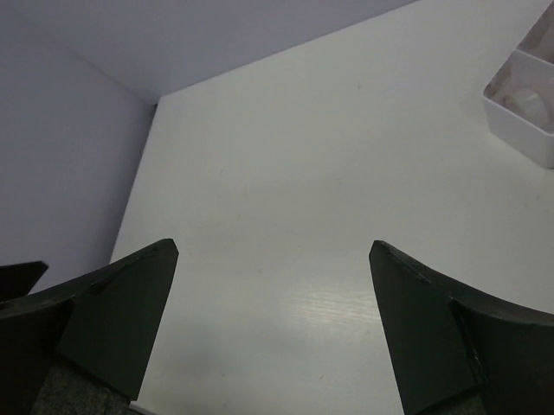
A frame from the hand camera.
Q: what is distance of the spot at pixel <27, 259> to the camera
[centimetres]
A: Roughly 67.6 cm.
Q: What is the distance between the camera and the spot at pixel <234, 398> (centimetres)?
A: Roughly 47.8 cm.
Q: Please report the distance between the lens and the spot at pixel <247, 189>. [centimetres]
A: Roughly 61.1 cm.
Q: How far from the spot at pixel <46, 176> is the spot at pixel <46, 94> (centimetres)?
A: Roughly 18.1 cm.
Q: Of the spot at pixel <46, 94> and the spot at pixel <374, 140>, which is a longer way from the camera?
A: The spot at pixel <46, 94>.
